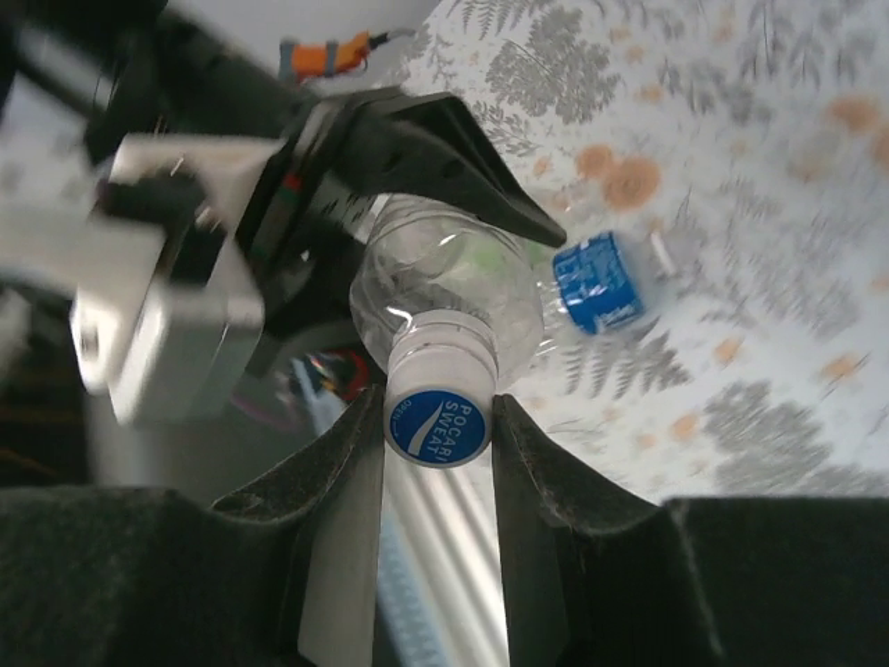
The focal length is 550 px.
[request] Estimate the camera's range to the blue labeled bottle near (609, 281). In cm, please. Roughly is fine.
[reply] 36 cm
